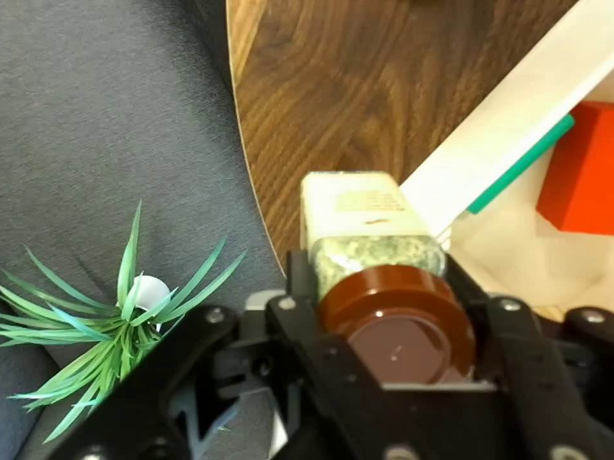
Identify whichever of the spot at (505, 324) and the spot at (123, 419) lies farther from the camera. Format: JSON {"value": "spot at (505, 324)"}
What's the range from the camera to the spot at (315, 165)? I need it in centimeters. Format: JSON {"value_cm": 25.5}
Which sits in front relative to the camera, the spot at (340, 139) or the spot at (21, 263)? Format: JSON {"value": "spot at (340, 139)"}
